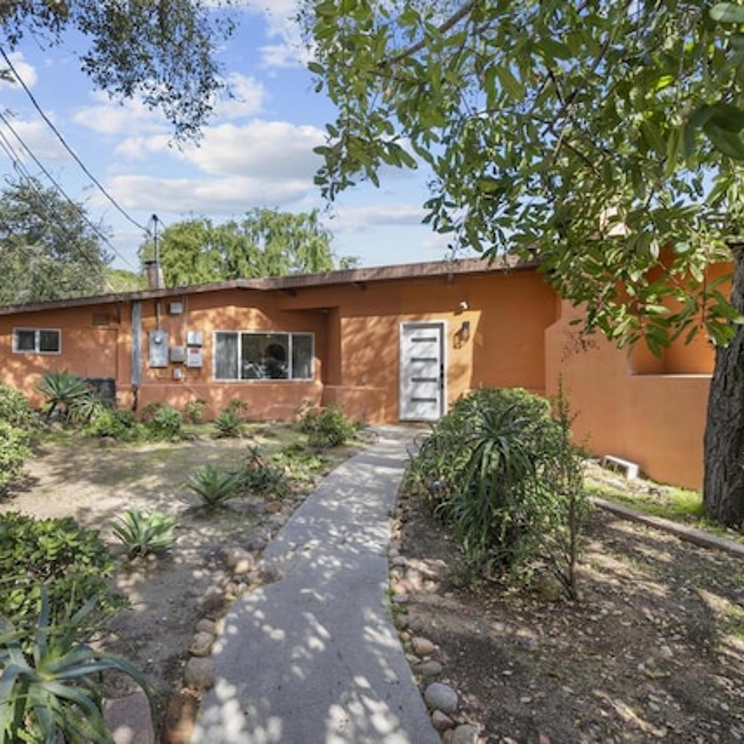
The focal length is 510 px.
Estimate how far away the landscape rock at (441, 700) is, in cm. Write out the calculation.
Edges: (423, 698), (458, 698)
True span: about 15.3 cm
Span in the image = 458 - 423 = 35 px
Depth = focal length * true span / span in the image = 510 * 15.3 / 35 = 222.9 cm
